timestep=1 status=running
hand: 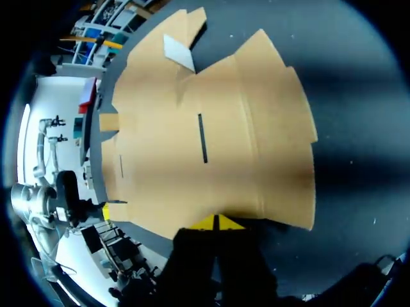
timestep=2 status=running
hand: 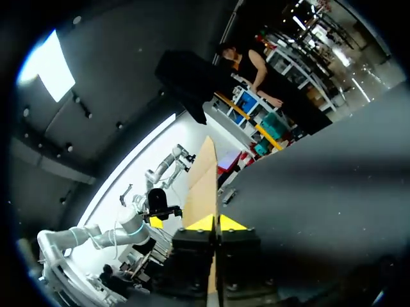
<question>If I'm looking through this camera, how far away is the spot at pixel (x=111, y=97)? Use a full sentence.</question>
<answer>The spot at pixel (x=111, y=97) lies at roughly 184 cm from the camera.</answer>
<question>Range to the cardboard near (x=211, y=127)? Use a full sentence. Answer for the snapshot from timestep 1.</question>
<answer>Measured from the camera, the cardboard near (x=211, y=127) is 11 cm away.</answer>
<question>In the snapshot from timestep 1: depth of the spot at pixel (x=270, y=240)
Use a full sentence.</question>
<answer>The spot at pixel (x=270, y=240) appears at a camera distance of 9 cm.</answer>
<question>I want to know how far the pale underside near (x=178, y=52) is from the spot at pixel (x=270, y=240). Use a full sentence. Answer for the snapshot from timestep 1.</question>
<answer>The distance of the pale underside near (x=178, y=52) from the spot at pixel (x=270, y=240) is about 20 cm.</answer>
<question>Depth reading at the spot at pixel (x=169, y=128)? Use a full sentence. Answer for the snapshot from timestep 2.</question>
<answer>The estimated depth of the spot at pixel (x=169, y=128) from the camera is 350 cm.</answer>
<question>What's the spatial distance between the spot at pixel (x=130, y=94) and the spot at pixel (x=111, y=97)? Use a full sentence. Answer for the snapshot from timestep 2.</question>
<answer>Measured point to point, the spot at pixel (x=130, y=94) and the spot at pixel (x=111, y=97) are 53 cm apart.</answer>
